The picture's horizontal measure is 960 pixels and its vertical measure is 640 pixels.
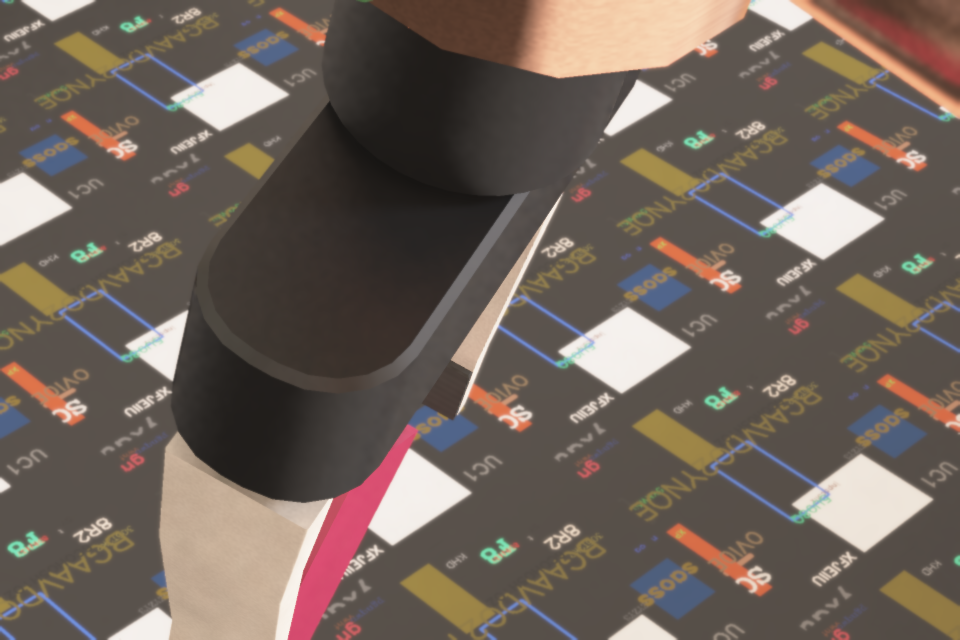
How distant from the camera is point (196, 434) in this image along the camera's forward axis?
457 mm

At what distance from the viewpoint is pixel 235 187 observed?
2496 mm

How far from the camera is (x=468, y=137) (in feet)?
1.465

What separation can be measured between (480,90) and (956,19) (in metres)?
0.195

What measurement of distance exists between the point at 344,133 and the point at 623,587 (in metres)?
1.650

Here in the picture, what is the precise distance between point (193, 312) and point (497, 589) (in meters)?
1.660

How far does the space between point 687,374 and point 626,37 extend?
1892 mm

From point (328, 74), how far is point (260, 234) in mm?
35

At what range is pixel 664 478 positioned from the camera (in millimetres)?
2188

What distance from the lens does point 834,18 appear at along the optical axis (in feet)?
0.953

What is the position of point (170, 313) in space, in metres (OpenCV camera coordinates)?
(-0.277, -0.006, 2.350)

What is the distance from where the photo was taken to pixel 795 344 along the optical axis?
2323 mm

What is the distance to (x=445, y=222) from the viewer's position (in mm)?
458

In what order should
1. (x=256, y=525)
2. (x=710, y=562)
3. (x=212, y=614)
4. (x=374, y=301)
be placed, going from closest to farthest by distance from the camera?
(x=374, y=301), (x=256, y=525), (x=212, y=614), (x=710, y=562)

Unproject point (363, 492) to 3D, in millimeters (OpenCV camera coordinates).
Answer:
(-26, 39, 594)

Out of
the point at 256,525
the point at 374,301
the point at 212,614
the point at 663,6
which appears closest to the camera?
the point at 663,6

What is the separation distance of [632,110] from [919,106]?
11.25 inches

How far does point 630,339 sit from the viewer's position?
232.6cm

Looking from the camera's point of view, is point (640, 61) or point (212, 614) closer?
point (640, 61)

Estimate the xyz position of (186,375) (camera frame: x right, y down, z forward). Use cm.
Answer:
(-5.1, 1.0, 45.3)

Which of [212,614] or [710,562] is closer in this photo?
[212,614]

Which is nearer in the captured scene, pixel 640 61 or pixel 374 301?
pixel 640 61

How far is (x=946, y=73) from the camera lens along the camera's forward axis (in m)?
0.256
